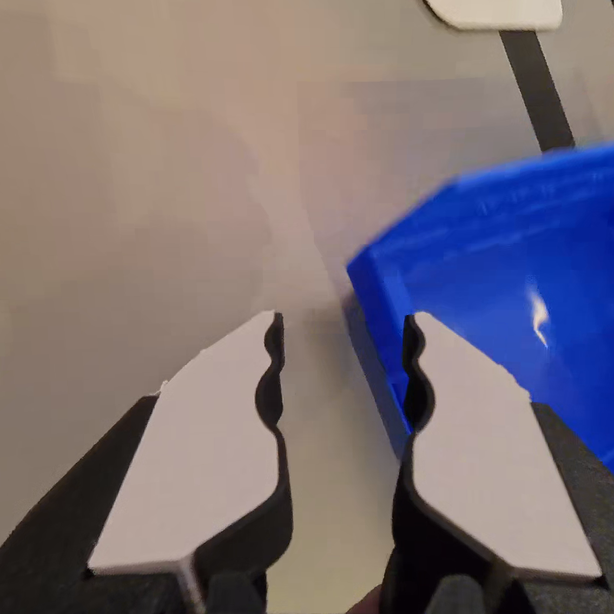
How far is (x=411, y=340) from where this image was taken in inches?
4.67

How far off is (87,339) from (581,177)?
0.869ft

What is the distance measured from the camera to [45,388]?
195mm

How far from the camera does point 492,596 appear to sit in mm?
57

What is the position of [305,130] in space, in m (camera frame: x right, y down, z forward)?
(0.001, -0.104, 0.277)

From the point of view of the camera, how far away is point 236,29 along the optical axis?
277 mm

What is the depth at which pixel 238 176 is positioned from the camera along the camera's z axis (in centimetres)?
25.4

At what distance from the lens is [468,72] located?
1.131 feet

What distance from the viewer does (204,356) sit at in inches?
4.18

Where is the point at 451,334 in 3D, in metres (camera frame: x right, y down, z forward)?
(0.038, 0.008, 0.111)

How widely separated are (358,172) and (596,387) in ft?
0.798

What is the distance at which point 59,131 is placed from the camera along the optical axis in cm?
22.6

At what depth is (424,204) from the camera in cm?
17.5

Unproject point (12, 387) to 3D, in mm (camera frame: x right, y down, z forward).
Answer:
(-122, 35, 191)

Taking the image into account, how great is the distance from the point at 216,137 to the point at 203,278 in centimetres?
8.1
